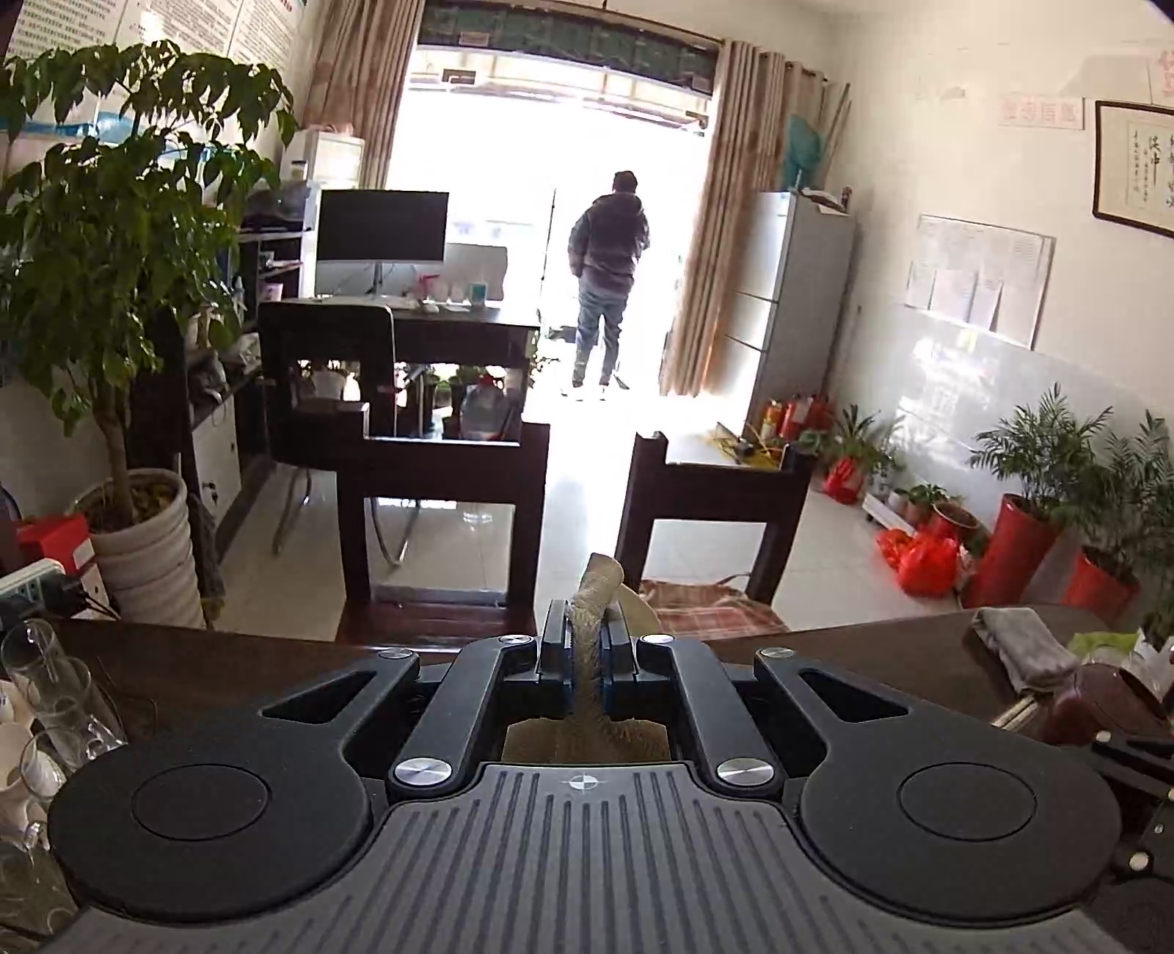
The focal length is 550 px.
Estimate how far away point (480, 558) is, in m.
2.11
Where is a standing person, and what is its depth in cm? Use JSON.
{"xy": [607, 271], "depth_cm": 344.2}
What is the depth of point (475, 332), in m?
2.25
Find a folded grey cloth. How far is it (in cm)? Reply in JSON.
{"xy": [1025, 648], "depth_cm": 62.6}
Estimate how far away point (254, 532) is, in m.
1.89
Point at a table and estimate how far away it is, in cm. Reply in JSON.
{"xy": [197, 665], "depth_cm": 46.1}
